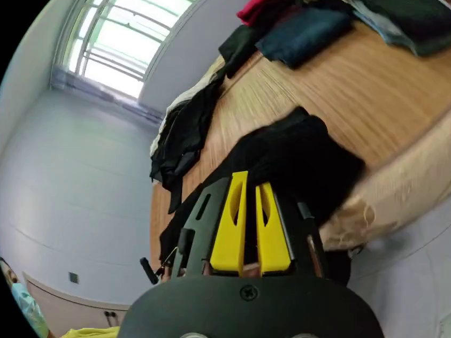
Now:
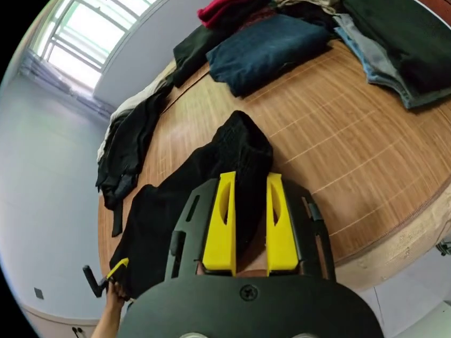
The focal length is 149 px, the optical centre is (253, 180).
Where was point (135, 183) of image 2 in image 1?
[197, 157]
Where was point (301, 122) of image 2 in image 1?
[347, 75]
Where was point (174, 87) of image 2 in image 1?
[226, 78]
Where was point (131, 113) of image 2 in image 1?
[189, 102]
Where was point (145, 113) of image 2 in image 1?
[203, 99]
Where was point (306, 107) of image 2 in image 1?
[348, 66]
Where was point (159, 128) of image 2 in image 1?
[218, 109]
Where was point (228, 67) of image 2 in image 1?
[280, 49]
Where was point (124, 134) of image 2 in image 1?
[183, 121]
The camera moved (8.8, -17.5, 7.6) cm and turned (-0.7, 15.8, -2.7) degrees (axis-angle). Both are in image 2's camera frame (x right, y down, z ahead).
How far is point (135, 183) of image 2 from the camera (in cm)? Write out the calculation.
Same point in image 1: (197, 157)
Lens distortion: too large to triangulate
Depth ≈ 64.1 cm
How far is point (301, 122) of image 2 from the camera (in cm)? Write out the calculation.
Same point in image 1: (347, 75)
Lens distortion: too large to triangulate
Depth ≈ 31.1 cm
